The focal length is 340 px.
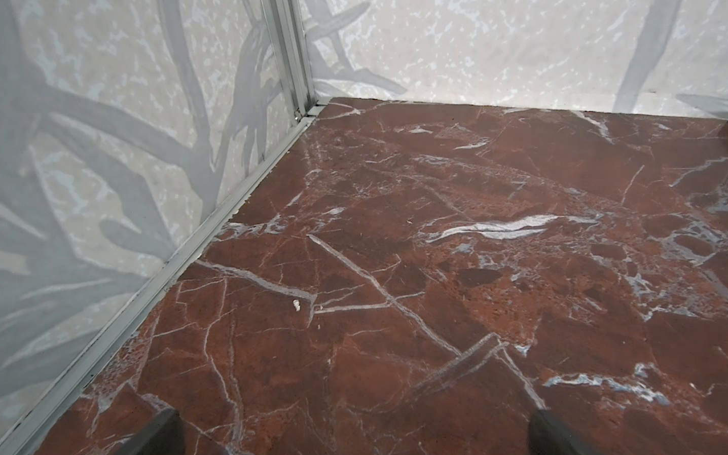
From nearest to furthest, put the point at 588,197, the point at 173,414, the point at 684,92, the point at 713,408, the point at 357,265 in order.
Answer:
1. the point at 173,414
2. the point at 713,408
3. the point at 357,265
4. the point at 588,197
5. the point at 684,92

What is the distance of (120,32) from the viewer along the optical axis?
27.2 centimetres

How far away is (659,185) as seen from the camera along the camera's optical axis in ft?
0.90

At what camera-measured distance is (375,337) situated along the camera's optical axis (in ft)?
0.67

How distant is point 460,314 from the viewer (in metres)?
0.21

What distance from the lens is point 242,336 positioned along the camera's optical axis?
214 mm

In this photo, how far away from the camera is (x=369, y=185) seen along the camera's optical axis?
12.31 inches

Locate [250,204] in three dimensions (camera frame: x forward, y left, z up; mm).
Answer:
(308, 103, 19)

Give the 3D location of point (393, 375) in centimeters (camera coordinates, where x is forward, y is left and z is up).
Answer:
(18.8, -1.6, -7.7)

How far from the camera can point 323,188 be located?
1.037ft

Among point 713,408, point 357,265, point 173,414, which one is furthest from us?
point 357,265

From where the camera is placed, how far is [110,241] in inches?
11.28

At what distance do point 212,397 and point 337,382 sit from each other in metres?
0.07

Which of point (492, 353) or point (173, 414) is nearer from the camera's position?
point (173, 414)

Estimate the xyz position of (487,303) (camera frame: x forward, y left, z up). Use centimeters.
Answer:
(21.4, -7.7, -4.5)

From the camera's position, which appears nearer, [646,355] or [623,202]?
[646,355]

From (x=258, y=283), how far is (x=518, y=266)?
0.594ft

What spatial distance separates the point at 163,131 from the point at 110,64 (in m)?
0.06

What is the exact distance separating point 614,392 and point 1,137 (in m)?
0.38

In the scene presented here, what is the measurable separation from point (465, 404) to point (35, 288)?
0.983ft

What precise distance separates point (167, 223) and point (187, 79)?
0.13m

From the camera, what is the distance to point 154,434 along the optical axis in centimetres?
8.1
